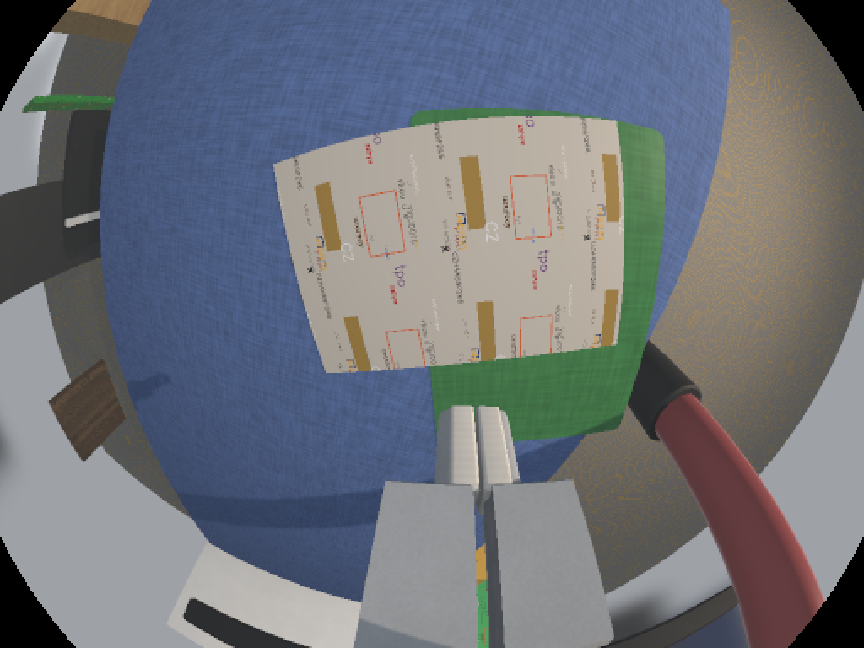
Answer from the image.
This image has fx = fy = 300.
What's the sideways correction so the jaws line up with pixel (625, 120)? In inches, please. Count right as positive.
5.6
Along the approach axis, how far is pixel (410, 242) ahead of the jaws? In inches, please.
6.7
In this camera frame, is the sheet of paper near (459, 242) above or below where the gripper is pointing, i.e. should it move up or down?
up
